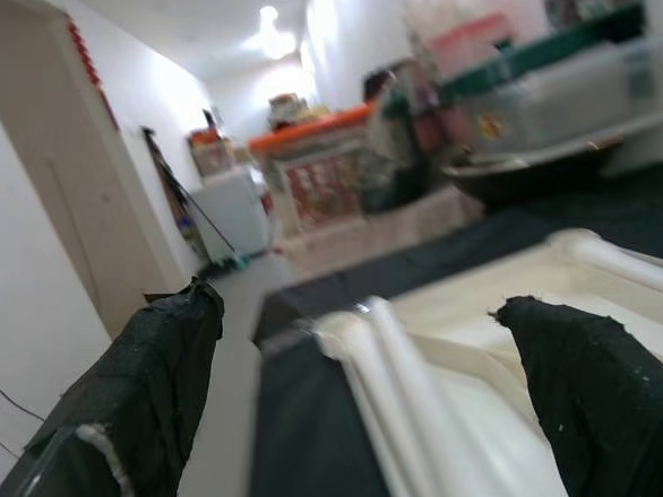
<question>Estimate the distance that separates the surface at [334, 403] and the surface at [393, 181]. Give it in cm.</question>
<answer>81.9</answer>
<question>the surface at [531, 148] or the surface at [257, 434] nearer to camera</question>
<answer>surface at [257, 434]</answer>
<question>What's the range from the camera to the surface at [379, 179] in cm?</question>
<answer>120.4</answer>
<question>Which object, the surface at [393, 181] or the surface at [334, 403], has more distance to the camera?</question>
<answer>surface at [393, 181]</answer>
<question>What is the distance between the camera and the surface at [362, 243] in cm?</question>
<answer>122.4</answer>
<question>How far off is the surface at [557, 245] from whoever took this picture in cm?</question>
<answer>58.9</answer>
